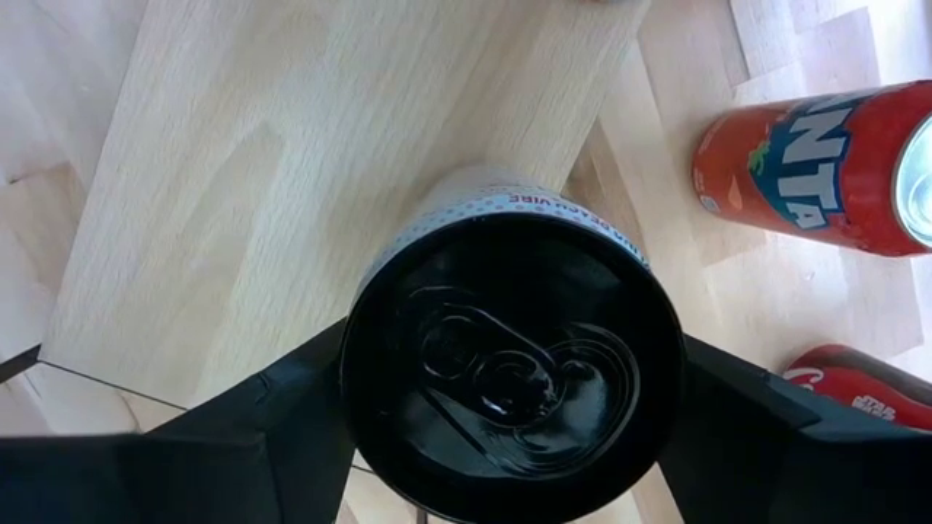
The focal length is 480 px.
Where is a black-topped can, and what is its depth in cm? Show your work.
Pixel: (513, 371)
Endpoints: (362, 287), (665, 439)
Size in pixels = √((665 - 362)² + (439 - 287)²) = 339 px
Physical size ≈ 5.7 cm
Distance from the camera = focal length · physical size / size in pixels = 480 · 5.7 / 339 = 8.1 cm
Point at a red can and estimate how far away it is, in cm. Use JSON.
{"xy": [813, 165], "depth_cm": 18.4}
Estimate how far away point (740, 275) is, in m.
0.29
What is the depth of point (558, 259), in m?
0.08
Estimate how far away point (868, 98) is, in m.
0.18
